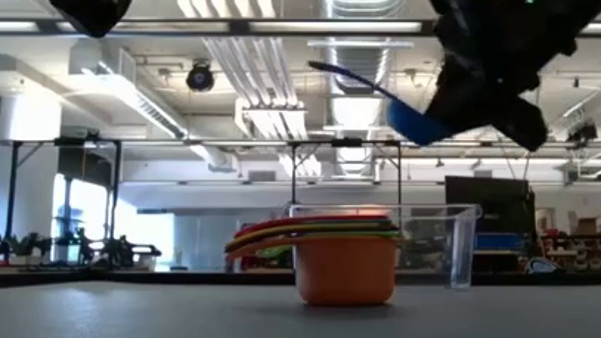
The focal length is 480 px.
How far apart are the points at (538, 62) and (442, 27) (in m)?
0.10
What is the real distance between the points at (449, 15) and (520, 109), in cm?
10.4
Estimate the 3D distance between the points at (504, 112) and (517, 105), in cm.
3.2
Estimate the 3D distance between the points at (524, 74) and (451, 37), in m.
0.09
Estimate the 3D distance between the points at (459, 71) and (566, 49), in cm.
8.9
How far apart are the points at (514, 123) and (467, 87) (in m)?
0.10
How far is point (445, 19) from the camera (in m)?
0.42
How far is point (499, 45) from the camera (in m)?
0.36
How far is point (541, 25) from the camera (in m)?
0.37
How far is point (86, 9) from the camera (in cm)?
31.8
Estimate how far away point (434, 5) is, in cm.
37.1
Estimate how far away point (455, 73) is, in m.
0.40
